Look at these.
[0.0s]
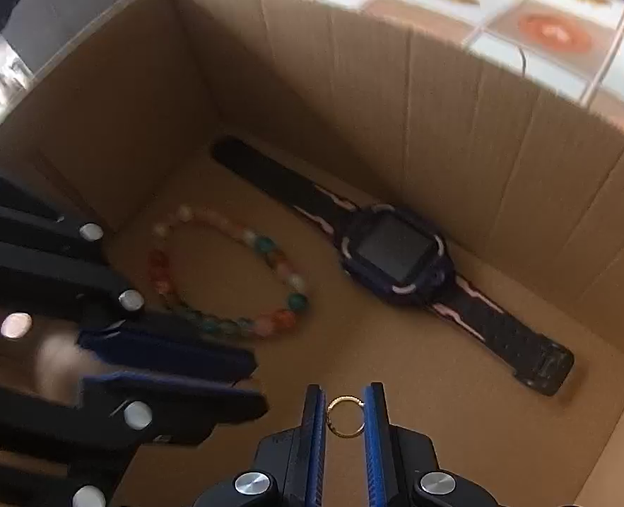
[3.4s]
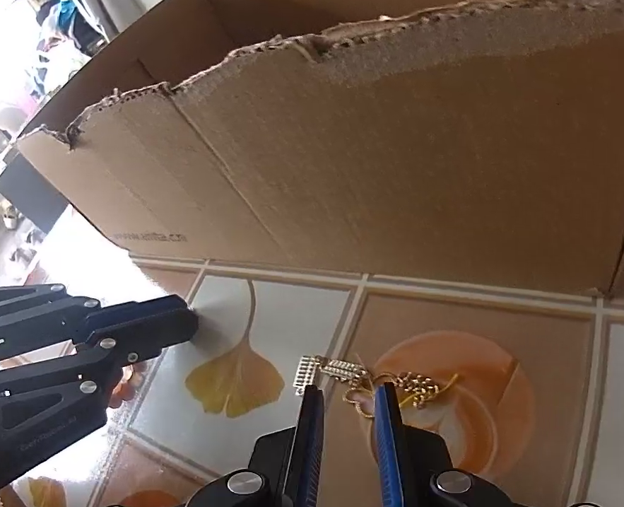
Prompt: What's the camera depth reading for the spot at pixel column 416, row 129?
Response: 109 millimeters

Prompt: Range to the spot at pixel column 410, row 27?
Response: 85 millimeters

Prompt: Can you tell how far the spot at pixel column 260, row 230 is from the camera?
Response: 189 millimeters

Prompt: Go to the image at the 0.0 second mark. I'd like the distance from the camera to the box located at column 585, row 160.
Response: 121 millimeters

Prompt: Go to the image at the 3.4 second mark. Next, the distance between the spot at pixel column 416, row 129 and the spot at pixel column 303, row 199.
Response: 59 millimeters

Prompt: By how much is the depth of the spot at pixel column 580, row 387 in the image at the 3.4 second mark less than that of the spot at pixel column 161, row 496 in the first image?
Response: 56 millimeters

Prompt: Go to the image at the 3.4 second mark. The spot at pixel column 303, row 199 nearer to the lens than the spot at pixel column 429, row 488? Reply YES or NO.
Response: NO

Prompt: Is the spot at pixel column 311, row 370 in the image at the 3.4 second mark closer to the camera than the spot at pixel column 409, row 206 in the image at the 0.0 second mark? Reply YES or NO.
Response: YES

